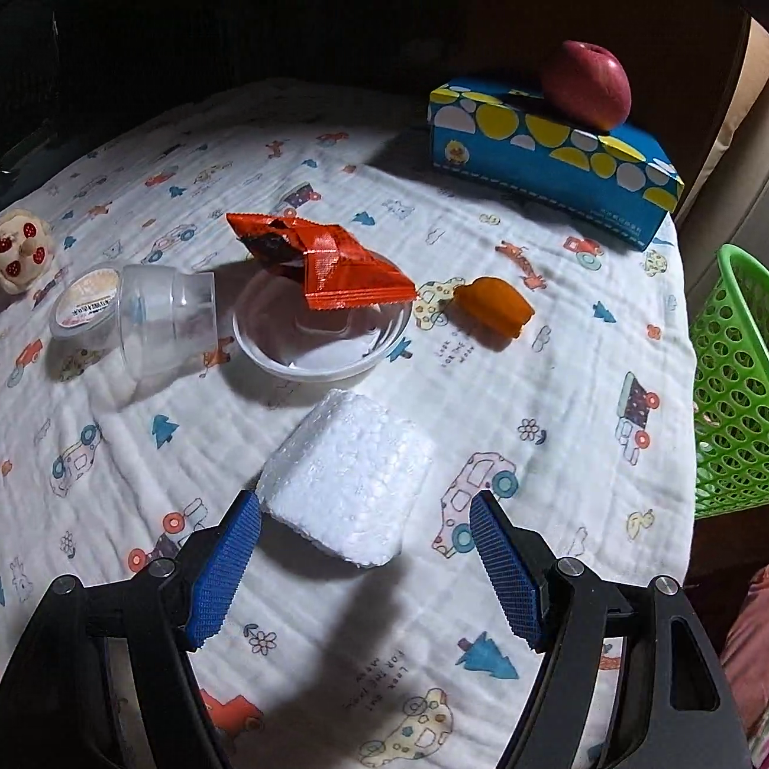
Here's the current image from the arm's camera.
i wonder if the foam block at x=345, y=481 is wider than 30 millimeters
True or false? True
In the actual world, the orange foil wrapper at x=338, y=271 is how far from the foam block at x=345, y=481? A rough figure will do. About 90 millimeters
